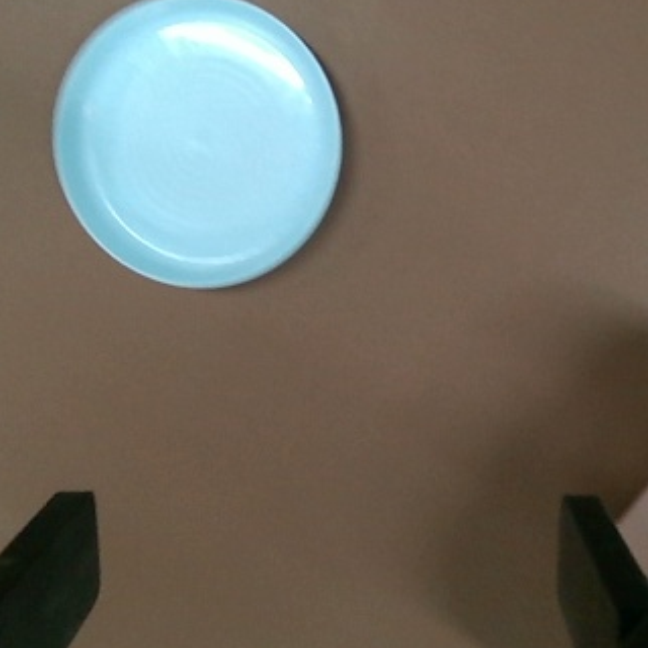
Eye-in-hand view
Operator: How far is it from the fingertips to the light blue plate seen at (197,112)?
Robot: 38.6 centimeters
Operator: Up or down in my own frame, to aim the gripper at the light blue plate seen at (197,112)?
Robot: up
